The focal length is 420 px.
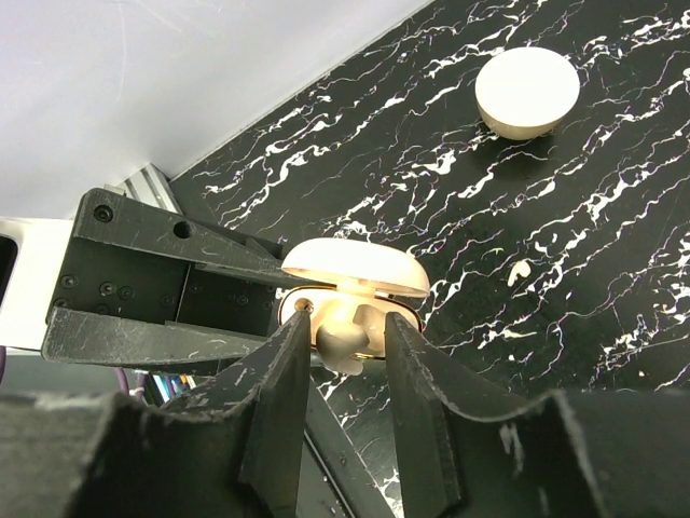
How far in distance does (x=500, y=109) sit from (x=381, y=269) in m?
0.466

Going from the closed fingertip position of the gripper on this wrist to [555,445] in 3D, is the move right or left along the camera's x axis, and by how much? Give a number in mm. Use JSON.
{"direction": "right", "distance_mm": 17}

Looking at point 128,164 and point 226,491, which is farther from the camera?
point 128,164

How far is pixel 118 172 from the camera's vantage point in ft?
2.067

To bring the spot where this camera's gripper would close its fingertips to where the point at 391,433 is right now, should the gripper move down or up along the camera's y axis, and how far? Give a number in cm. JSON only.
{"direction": "down", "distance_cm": 16.5}

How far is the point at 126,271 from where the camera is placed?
19.1 cm

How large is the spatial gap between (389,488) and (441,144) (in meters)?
0.420

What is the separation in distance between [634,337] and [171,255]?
0.464 m

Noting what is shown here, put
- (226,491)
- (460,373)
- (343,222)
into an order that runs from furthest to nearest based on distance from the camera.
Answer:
(343,222)
(460,373)
(226,491)

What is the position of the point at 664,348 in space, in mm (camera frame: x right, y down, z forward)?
(325, 87, 430)

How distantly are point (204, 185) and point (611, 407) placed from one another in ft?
2.106

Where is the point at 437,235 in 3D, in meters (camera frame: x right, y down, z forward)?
(0.108, -0.034, 0.520)

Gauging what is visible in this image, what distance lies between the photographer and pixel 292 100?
63.6cm

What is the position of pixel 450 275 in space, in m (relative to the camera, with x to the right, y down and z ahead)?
(0.119, 0.014, 0.501)

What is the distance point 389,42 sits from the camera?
63.6cm

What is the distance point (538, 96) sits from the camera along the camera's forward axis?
1.712 feet

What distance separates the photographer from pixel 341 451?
0.463m

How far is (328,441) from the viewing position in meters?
0.470

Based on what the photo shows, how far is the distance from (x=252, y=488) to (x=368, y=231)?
18.95 inches

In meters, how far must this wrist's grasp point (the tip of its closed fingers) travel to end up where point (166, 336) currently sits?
0.079

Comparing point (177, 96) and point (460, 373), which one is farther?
point (177, 96)

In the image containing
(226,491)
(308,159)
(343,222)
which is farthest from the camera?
(308,159)

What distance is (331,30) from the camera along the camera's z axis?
631 mm

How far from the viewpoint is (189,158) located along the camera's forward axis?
67.3 cm

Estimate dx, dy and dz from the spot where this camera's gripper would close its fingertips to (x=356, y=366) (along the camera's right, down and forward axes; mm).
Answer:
(4, 19, 10)

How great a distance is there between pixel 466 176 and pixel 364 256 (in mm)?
431

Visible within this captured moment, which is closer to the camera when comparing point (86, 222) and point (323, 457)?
point (86, 222)
